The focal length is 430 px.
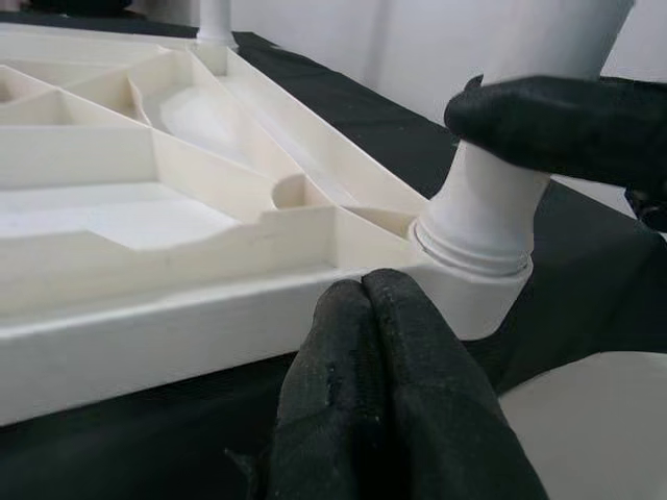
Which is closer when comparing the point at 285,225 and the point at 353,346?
the point at 353,346

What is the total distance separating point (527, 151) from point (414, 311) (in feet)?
0.27

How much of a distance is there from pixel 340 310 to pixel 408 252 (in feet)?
0.32

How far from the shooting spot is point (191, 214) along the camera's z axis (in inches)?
8.93

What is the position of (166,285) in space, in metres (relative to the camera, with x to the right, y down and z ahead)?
(-0.066, 0.014, 0.162)

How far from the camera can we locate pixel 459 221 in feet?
0.52

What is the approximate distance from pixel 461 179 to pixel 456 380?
0.346ft

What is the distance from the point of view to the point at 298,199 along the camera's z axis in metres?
0.21

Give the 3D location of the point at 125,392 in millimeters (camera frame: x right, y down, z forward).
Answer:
(-67, 45, 133)

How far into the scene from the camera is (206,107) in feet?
1.13

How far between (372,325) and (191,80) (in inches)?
15.33

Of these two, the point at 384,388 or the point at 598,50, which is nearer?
the point at 384,388

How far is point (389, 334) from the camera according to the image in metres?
0.07

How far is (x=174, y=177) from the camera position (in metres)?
0.24

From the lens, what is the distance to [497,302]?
0.556 ft

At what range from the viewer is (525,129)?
12.4cm

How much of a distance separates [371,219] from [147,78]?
258 mm

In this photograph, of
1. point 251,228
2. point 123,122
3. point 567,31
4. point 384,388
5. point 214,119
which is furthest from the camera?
point 214,119

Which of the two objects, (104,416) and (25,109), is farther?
(25,109)

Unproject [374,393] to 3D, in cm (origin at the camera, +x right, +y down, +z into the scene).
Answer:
(0.5, 2.1, 6.1)

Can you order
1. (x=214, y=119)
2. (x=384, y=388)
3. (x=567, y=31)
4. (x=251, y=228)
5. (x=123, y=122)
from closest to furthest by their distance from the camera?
(x=384, y=388), (x=567, y=31), (x=251, y=228), (x=123, y=122), (x=214, y=119)

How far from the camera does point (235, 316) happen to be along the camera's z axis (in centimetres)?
13.1

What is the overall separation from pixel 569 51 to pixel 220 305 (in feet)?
0.39
